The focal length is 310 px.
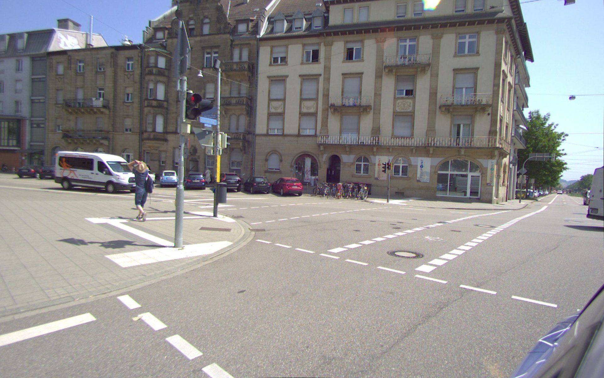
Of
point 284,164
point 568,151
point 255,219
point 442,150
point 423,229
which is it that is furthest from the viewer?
point 568,151

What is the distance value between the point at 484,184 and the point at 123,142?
39.7 metres

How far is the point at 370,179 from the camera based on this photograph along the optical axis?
30106mm

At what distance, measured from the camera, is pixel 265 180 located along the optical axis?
2701 cm

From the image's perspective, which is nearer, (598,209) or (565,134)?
(598,209)

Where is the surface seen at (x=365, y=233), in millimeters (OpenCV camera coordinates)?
(1975, 1374, 9194)

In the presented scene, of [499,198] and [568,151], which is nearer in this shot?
[499,198]

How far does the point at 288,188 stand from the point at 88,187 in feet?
45.5

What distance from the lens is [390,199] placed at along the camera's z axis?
2408 centimetres

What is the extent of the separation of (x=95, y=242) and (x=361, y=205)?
15.3m

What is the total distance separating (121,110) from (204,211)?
1265 inches

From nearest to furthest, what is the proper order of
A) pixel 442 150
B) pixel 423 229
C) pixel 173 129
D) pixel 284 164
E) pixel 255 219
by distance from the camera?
pixel 423 229 → pixel 255 219 → pixel 442 150 → pixel 284 164 → pixel 173 129

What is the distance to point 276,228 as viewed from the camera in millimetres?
9904

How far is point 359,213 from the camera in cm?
1477

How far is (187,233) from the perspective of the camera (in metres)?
8.25

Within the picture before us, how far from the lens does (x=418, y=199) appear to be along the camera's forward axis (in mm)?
26604

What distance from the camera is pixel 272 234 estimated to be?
8.67 meters

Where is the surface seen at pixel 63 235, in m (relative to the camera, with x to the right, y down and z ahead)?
(-5.21, 1.06, 6.93)

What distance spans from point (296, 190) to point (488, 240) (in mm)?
17965

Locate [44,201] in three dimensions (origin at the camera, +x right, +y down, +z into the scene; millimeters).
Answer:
(-9710, 599, 11948)

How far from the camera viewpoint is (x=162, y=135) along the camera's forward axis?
36.3 meters

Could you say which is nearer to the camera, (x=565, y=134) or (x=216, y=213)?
(x=216, y=213)

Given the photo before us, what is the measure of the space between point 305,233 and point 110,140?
37859mm
